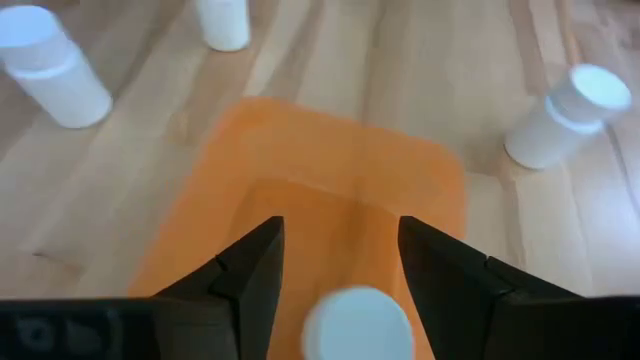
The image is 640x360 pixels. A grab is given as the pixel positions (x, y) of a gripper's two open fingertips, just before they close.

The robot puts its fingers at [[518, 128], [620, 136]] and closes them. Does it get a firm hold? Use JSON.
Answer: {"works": true}

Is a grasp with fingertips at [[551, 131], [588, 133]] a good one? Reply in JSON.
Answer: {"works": false, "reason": "too_narrow"}

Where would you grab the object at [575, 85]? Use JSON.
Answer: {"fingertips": [[527, 91], [603, 148]]}

